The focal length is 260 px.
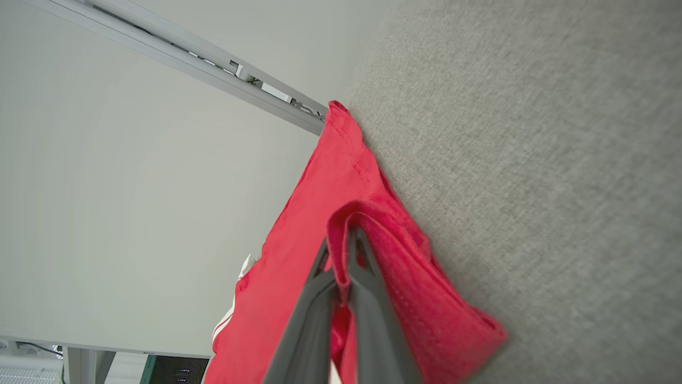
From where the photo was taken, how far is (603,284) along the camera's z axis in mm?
63

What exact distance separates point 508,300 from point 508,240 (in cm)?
1.9

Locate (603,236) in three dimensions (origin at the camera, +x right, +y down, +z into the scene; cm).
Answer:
(6.9, 1.2, 6.6)

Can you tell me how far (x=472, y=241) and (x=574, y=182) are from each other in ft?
0.119

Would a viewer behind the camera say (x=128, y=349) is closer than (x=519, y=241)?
No

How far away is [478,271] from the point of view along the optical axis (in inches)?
3.58

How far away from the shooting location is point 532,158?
0.088 m

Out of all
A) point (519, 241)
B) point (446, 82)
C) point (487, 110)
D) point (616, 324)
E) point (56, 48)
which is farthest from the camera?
point (56, 48)

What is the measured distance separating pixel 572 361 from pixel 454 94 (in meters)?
0.118

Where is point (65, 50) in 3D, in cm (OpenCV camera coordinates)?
(-42.0, -21.4, 37.6)

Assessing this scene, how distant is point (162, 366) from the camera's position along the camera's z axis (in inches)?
39.98

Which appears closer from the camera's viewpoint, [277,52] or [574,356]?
[574,356]

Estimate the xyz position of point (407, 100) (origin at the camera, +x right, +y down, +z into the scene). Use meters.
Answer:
(0.045, -0.060, 0.176)

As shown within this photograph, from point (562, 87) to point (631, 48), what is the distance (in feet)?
0.063

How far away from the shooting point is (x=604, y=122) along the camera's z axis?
7.3 centimetres

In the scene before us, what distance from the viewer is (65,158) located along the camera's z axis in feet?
1.514

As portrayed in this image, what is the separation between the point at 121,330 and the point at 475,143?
39.22 inches

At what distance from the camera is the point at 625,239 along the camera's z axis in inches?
2.44

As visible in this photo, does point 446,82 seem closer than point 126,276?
Yes

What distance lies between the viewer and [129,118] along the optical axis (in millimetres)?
457

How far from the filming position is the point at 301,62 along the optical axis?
1.678 feet

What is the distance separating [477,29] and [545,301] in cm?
13.5

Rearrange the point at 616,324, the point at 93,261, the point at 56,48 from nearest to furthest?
1. the point at 616,324
2. the point at 56,48
3. the point at 93,261
